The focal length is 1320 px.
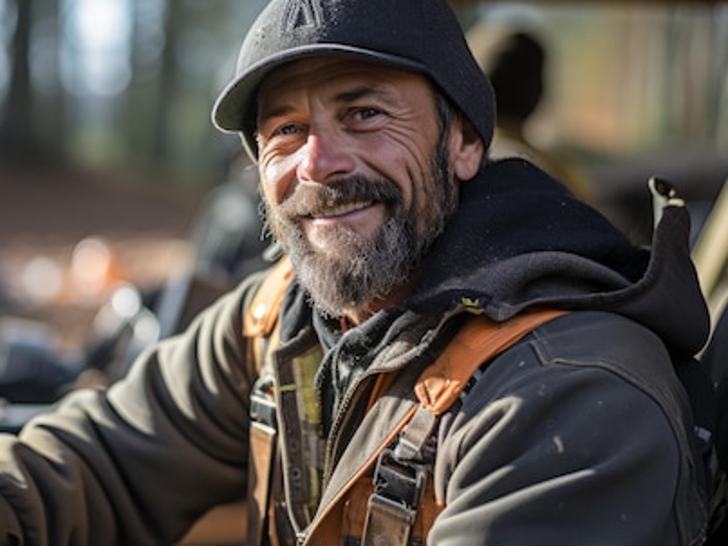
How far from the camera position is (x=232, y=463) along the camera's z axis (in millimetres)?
2662

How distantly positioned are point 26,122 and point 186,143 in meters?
9.91

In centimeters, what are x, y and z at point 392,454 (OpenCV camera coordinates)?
(4, 27, 196)

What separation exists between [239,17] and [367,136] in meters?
36.1

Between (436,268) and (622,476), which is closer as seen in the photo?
(622,476)

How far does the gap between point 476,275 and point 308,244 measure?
362mm

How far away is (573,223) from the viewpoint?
2165 millimetres

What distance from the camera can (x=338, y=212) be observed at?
222cm

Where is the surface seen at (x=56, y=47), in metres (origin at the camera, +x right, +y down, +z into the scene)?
(-7.94, -5.82, 33.93)

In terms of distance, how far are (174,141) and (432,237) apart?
3505cm

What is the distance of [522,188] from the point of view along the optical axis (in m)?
2.24

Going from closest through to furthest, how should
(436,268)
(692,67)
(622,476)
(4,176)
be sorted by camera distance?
1. (622,476)
2. (436,268)
3. (692,67)
4. (4,176)

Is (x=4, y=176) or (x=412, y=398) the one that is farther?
(x=4, y=176)

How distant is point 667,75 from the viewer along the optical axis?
2413cm

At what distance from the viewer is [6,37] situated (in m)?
28.4

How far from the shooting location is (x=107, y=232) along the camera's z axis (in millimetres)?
24825

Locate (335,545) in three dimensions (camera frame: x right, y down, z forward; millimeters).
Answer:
(-45, 422, 2051)

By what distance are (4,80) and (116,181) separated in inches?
134

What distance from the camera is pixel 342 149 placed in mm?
2222

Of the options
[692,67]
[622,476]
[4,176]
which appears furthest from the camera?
[4,176]

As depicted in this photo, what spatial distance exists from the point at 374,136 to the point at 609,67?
102ft

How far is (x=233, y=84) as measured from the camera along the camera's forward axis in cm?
228
